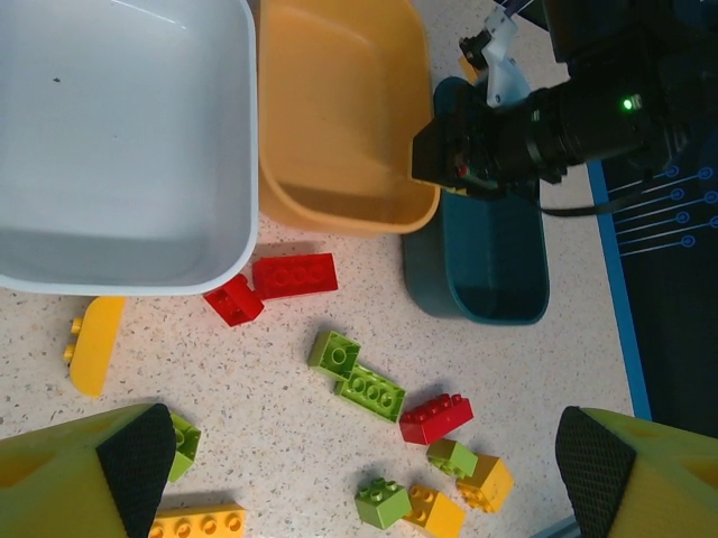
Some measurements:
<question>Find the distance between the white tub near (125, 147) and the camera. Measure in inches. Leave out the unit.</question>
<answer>12.2</answer>
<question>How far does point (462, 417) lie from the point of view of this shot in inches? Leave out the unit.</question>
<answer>15.8</answer>
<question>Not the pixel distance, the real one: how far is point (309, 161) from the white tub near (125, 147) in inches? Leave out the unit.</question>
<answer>5.9</answer>
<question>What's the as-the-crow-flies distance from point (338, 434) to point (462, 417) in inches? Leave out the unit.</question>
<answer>4.7</answer>
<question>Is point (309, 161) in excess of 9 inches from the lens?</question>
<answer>yes</answer>
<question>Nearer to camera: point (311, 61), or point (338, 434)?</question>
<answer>point (338, 434)</answer>
